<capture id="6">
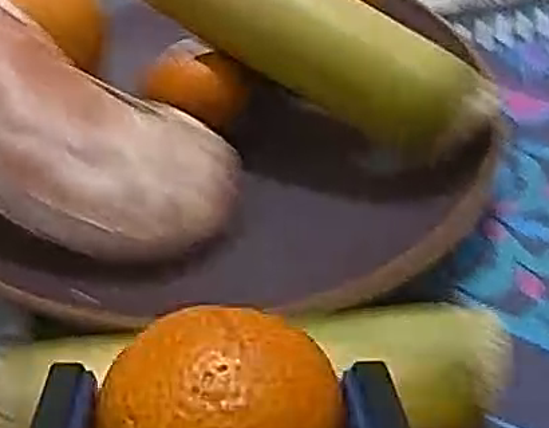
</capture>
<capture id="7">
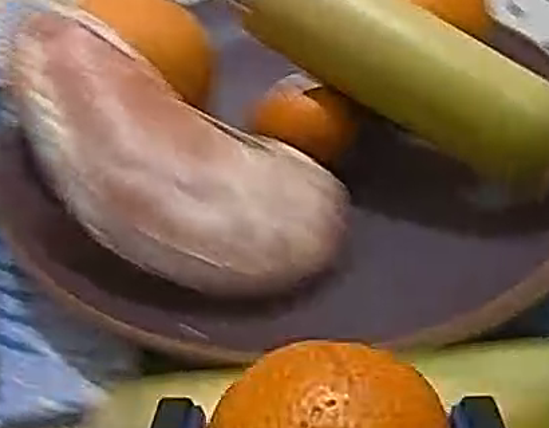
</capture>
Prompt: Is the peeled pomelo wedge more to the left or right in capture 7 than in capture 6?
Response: right

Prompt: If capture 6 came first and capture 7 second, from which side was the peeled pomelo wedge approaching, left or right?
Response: left

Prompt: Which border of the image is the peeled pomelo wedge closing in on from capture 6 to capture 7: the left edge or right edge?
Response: right edge

